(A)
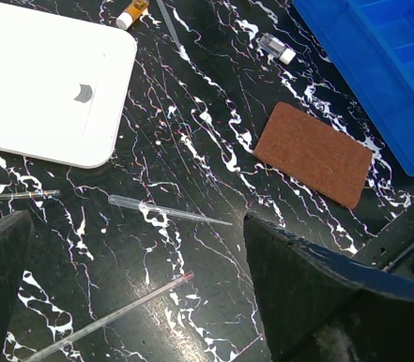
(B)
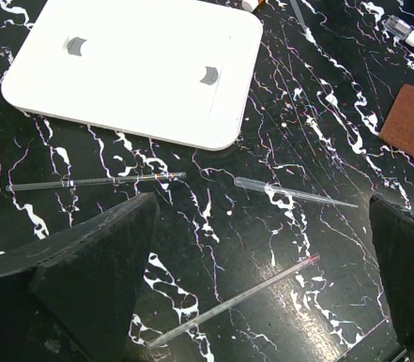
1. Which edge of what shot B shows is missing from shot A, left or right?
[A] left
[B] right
A
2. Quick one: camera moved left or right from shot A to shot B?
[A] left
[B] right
A
